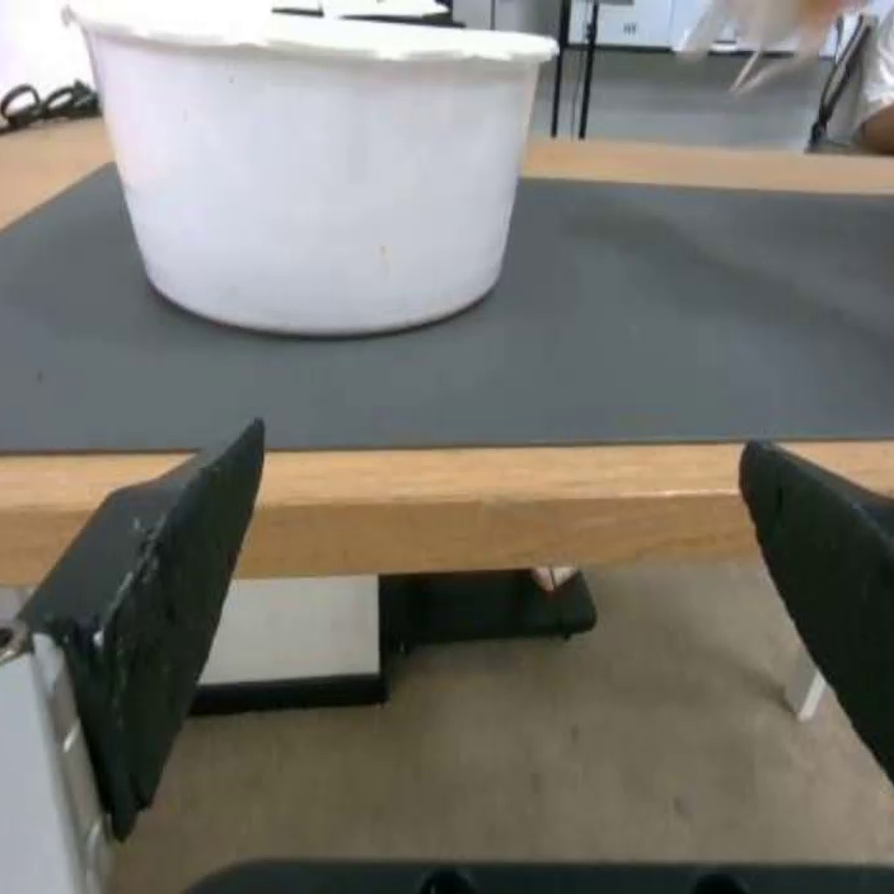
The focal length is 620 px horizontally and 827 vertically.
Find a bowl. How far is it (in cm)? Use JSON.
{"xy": [313, 164], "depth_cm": 24.3}
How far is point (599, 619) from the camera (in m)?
1.373
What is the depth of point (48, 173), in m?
0.486
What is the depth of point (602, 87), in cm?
291.8
